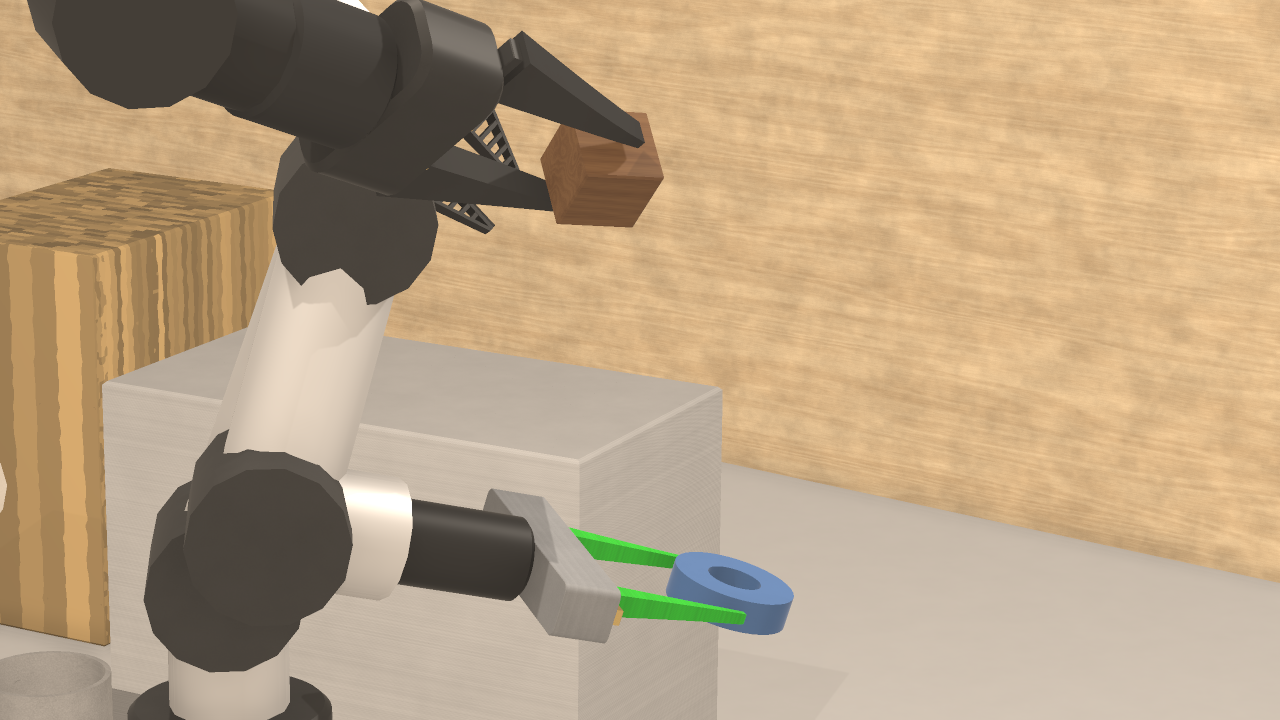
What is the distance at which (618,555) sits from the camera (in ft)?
6.33

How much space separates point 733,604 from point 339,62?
0.49 metres

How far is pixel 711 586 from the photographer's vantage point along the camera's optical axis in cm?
189.1

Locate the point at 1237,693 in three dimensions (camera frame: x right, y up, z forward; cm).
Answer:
(77.3, -43.2, 430.9)

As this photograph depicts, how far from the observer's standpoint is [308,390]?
1.78 meters

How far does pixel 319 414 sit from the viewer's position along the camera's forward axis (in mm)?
1786

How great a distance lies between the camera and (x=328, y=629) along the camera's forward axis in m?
3.57

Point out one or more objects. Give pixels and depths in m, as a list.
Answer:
- block (600,177): 1.648 m

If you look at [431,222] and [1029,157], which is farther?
[1029,157]

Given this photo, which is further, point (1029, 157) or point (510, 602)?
point (1029, 157)

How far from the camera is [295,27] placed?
1.51m

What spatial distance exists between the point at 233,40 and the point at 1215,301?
3.36 meters

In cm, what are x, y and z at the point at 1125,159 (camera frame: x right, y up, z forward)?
(69.1, 28.5, 474.0)

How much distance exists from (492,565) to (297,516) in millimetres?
130

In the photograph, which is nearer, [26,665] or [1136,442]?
[26,665]

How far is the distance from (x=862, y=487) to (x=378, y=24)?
11.879 feet

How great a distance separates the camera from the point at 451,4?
5406mm

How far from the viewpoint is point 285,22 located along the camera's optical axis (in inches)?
59.35
